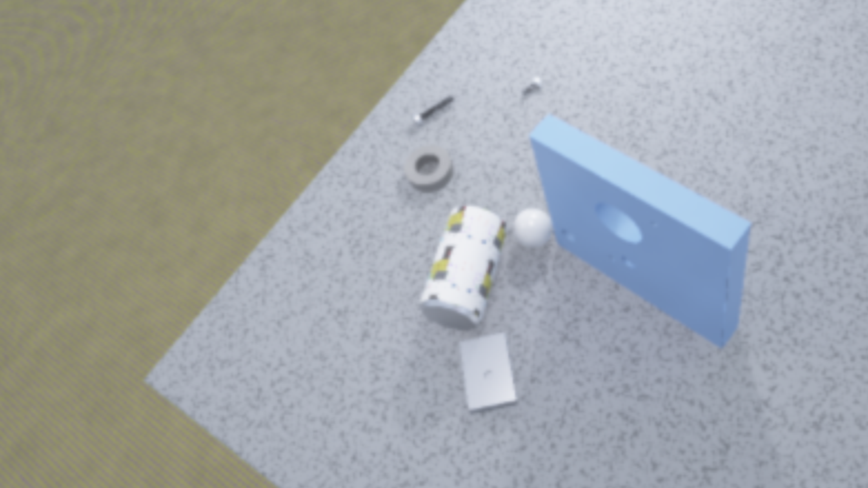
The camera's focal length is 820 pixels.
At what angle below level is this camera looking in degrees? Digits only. 57
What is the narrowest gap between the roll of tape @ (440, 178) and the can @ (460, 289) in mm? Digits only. 67
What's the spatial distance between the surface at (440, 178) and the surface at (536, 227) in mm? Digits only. 149
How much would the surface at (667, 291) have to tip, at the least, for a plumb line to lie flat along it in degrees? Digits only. 0
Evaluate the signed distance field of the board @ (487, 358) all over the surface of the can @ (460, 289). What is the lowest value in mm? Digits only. 10
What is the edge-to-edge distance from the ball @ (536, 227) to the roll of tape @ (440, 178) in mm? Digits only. 114
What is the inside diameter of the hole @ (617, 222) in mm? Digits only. 52
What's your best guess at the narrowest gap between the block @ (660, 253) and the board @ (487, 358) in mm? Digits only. 118
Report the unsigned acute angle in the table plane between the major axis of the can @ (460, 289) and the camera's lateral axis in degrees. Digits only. 72
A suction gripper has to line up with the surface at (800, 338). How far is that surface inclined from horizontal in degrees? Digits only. 0
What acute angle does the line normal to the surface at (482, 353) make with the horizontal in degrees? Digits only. 90
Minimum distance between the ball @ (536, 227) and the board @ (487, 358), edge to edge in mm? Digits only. 100
